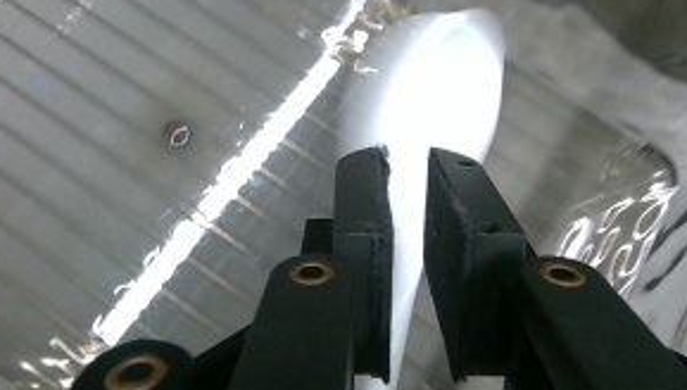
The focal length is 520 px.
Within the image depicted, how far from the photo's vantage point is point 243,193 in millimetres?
144

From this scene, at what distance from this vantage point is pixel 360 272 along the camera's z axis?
0.250 feet

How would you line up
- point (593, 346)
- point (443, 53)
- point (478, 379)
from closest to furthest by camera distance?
1. point (593, 346)
2. point (443, 53)
3. point (478, 379)

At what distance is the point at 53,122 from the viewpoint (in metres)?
0.15

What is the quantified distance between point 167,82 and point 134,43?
0.02 metres

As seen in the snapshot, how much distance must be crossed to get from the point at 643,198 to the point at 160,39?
0.493ft

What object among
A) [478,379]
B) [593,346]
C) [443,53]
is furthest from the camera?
[478,379]

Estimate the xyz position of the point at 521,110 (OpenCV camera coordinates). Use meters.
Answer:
(0.054, -0.025, 0.152)

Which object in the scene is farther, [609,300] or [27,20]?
[27,20]

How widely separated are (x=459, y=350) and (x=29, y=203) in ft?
0.41

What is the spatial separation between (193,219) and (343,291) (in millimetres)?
87

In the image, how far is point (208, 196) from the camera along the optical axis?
5.66 inches

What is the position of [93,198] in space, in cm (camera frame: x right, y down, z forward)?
(-6.9, 0.1, 14.3)

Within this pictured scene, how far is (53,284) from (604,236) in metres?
0.15

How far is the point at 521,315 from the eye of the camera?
0.215ft

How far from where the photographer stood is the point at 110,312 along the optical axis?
13.9cm

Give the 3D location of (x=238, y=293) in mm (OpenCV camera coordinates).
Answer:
(-28, 26, 140)

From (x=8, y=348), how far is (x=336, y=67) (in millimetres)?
115

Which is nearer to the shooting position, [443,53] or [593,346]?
[593,346]

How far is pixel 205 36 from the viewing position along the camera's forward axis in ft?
0.50

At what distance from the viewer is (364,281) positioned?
0.249 feet

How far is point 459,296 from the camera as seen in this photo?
7.6 centimetres

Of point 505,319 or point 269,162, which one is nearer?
point 505,319
